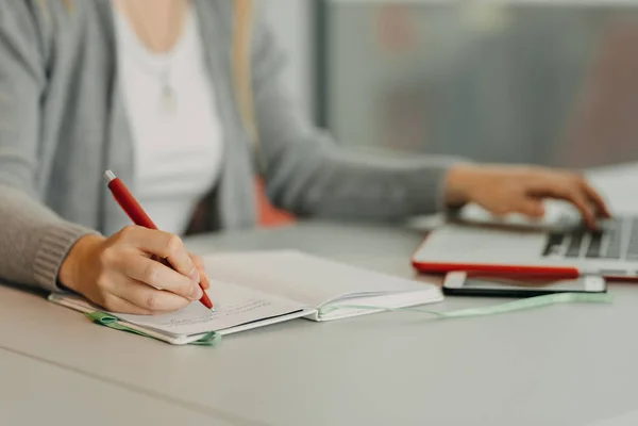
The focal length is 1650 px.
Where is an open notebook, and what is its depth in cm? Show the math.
Pixel: (272, 295)
Edges: (49, 298), (435, 285)
Span in the image = sqrt((435 - 49)^2 + (298 - 285)^2) = 386 px
Actual span: about 29.0 cm
Depth = focal length * actual span / span in the image = 1650 * 29.0 / 386 = 124.0 cm
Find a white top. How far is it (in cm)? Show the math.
Pixel: (168, 125)
Edges: (177, 233), (189, 10)
Span in the image = sqrt((189 - 177)^2 + (233 - 10)^2) = 223 px
Actual span: about 22.4 cm
Depth = focal length * actual span / span in the image = 1650 * 22.4 / 223 = 165.7 cm
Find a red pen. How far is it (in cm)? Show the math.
Pixel: (136, 213)
Edges: (104, 173), (212, 308)
Span in the image = sqrt((212 - 104)^2 + (308 - 173)^2) = 173 px
Actual span: about 12.7 cm
Depth = focal length * actual span / span in the image = 1650 * 12.7 / 173 = 121.1 cm
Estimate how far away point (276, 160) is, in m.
1.785
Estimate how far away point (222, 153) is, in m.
1.712
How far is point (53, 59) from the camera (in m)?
1.527
